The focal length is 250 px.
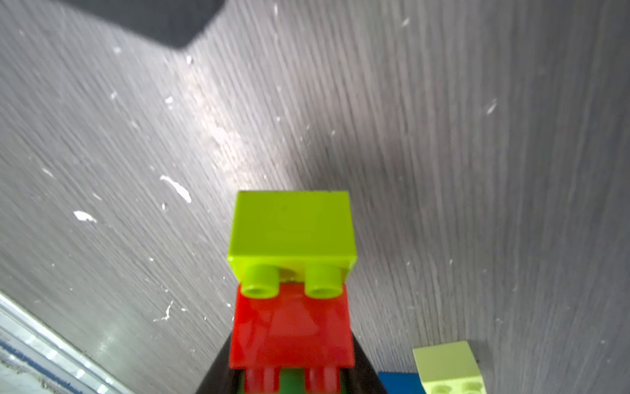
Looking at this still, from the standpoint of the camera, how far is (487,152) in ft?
0.321

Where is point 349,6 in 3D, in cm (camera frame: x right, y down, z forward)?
(1.0, -5.3, 7.6)

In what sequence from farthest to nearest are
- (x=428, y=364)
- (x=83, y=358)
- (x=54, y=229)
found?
(x=83, y=358), (x=428, y=364), (x=54, y=229)

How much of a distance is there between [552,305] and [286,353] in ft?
0.492

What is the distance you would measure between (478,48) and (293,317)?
93 mm

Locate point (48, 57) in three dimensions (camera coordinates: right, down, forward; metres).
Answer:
(-0.098, -0.048, 0.085)

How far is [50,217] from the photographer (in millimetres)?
127

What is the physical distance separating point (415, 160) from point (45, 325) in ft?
0.936

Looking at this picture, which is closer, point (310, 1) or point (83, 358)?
point (310, 1)

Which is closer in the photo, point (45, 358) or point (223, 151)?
point (223, 151)

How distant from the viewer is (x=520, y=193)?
0.106m

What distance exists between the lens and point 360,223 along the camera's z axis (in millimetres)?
118

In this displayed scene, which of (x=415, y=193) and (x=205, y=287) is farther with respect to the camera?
(x=205, y=287)

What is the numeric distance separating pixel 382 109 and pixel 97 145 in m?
0.119

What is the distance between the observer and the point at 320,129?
96mm

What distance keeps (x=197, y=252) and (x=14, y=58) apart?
0.335 feet

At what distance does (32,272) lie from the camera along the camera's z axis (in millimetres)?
152

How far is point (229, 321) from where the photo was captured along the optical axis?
0.545ft

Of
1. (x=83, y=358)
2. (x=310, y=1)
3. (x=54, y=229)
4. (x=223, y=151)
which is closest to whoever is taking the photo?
(x=310, y=1)

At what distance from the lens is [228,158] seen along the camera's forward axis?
0.104 meters

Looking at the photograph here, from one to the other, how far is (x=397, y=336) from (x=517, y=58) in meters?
0.146

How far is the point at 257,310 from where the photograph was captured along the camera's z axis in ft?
0.226

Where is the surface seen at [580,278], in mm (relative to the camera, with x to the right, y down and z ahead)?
(125, 36, 129)
